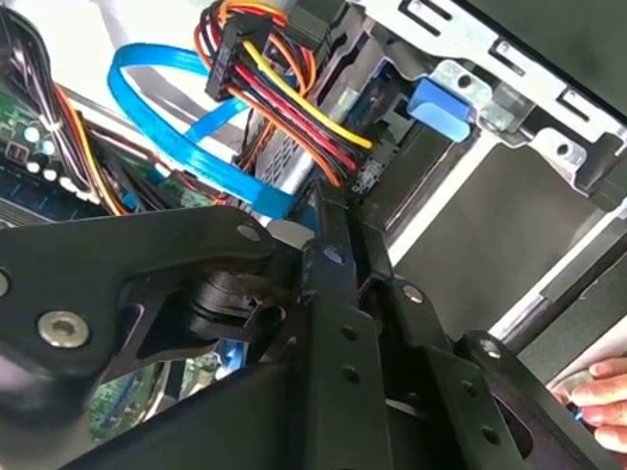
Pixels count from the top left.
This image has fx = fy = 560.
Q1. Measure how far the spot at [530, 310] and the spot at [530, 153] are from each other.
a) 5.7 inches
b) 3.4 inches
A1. b

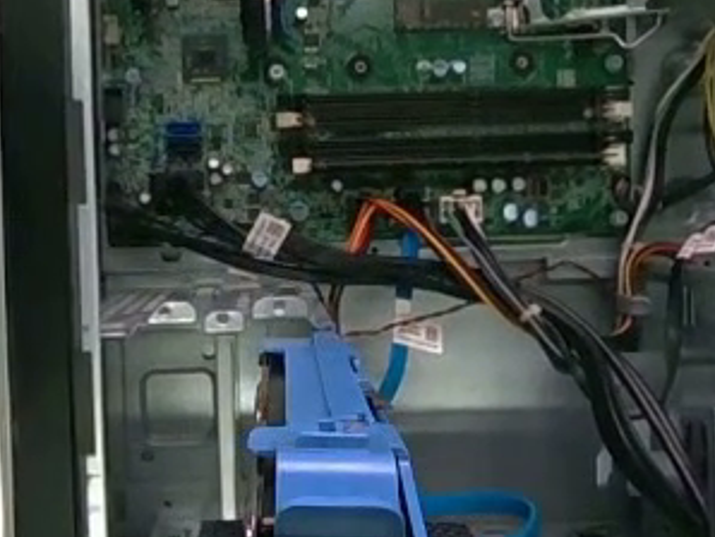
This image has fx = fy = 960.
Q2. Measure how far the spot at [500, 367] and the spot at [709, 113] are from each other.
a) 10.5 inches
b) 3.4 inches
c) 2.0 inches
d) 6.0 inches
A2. d

